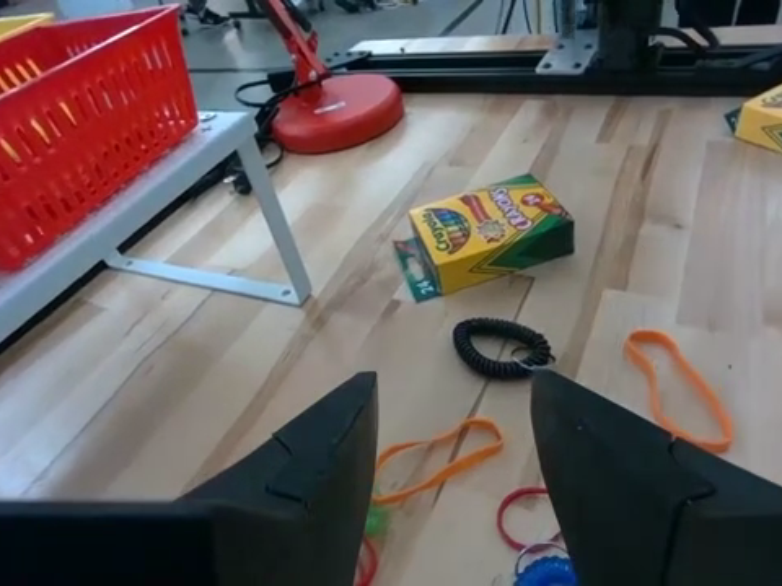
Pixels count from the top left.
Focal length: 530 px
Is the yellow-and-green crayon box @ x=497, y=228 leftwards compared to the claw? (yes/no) no
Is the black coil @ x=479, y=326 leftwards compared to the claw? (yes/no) no
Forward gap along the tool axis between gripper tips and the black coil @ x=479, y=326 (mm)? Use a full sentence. The forward distance from the fingertips along the approach axis to the black coil @ x=479, y=326 is 199 mm.
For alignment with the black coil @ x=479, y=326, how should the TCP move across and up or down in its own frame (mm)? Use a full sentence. Move the gripper 31 mm to the right and 70 mm down.
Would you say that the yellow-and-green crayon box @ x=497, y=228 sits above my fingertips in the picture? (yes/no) Yes.
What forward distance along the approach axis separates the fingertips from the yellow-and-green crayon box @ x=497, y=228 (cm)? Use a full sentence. Along where the gripper points, the separation between its tips and the yellow-and-green crayon box @ x=497, y=228 is 25.1 cm.
